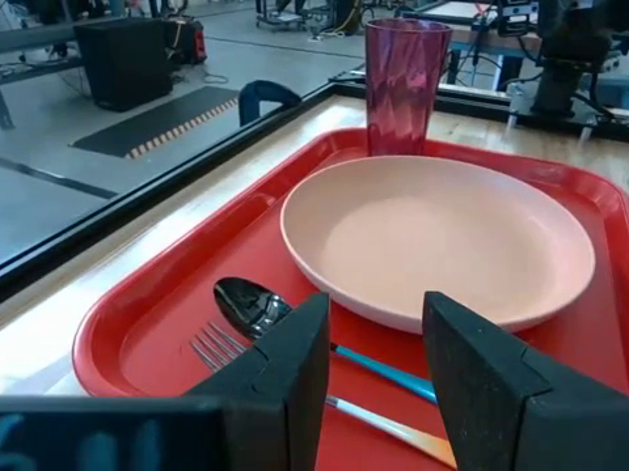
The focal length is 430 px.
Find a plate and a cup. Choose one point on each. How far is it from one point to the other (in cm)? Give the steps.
Plate: at (406, 226), depth ≈ 39.6 cm
Cup: at (406, 41), depth ≈ 40.3 cm
Offset across the image ≈ 17.8 cm
Depth offset = 40.3 - 39.6 = 0.7 cm
Straight-line distance = √(offset across the image² + depth offset²) = √(17.8² + 0.7²) = 17.8 cm
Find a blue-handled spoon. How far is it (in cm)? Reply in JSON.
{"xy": [254, 308], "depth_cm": 27.8}
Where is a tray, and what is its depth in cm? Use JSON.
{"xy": [607, 338], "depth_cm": 29.7}
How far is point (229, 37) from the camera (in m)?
5.273
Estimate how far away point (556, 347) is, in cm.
28.8
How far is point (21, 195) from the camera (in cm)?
202.5
